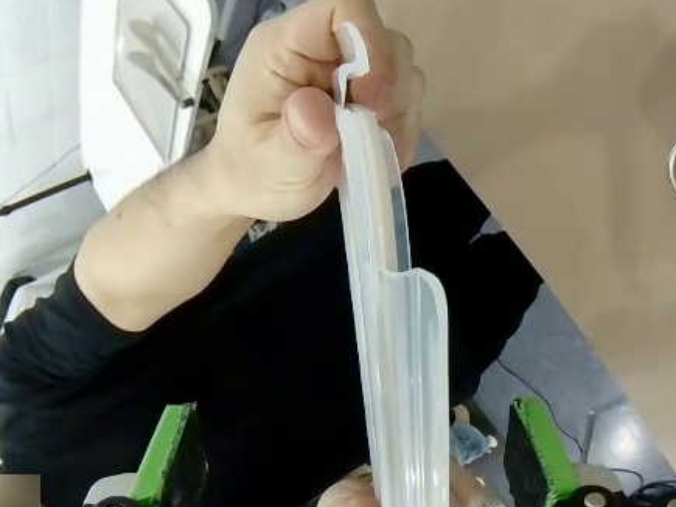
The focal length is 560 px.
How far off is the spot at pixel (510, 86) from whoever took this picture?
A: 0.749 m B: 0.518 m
B

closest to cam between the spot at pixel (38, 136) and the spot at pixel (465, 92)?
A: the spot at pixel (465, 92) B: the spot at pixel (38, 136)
A

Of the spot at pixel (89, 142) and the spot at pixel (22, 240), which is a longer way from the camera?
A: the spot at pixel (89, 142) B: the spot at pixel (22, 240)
B

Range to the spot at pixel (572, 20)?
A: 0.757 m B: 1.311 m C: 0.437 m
C

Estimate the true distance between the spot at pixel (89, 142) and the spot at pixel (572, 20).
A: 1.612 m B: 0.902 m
A

